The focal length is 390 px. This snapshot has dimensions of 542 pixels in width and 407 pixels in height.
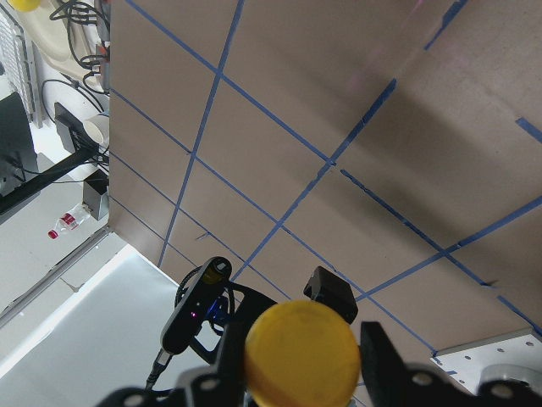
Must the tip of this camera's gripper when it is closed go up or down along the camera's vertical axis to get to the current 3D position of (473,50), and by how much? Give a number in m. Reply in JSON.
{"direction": "up", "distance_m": 0.226}

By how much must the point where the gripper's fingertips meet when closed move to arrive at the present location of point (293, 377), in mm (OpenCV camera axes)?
(-5, -2, -31)

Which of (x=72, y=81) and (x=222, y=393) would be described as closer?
(x=222, y=393)

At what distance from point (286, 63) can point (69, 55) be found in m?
0.64

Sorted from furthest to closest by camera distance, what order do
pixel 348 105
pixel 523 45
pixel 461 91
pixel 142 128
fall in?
pixel 142 128 > pixel 348 105 > pixel 461 91 > pixel 523 45

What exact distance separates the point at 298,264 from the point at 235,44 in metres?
0.51

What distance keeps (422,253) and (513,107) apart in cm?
30.1

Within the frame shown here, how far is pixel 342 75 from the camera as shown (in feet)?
1.75

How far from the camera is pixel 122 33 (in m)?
0.72

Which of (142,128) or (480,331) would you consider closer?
(480,331)

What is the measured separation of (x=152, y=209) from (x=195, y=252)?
0.581ft

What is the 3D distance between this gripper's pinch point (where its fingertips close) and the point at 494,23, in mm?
406

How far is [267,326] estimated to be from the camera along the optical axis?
139 mm

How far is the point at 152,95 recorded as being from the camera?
2.601 ft

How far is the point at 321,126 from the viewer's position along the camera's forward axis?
24.11 inches

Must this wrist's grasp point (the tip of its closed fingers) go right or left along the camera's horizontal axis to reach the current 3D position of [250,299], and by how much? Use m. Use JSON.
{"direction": "left", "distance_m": 0.033}

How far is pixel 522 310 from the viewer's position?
63.1cm

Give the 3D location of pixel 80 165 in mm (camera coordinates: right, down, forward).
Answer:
(-671, -121, 1344)

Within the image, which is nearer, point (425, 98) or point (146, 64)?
point (425, 98)

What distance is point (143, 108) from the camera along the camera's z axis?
0.84 metres

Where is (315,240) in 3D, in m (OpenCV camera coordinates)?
(0.082, 0.082, 0.810)

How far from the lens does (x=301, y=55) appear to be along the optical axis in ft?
1.80

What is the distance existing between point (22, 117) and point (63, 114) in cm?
14.9

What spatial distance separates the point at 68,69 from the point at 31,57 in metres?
0.22

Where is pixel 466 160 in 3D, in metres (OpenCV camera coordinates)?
(0.252, -0.053, 0.517)

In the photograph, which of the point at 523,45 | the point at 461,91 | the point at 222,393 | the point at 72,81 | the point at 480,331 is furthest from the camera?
the point at 72,81

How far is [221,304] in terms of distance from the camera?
1.093 feet
